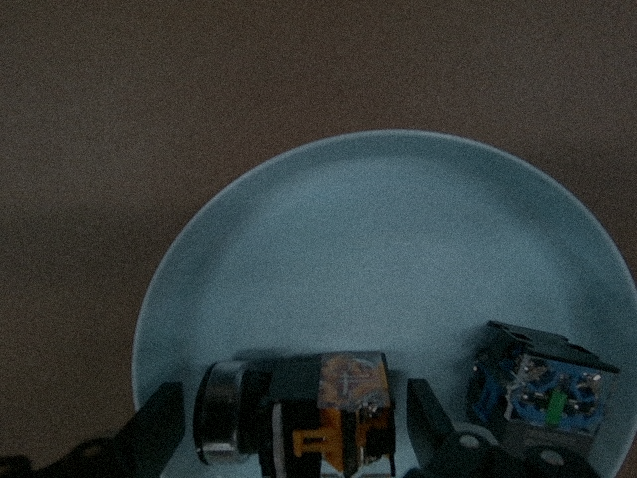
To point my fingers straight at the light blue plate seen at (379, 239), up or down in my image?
up
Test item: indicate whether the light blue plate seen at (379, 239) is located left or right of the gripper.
right
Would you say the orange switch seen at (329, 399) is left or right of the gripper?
right
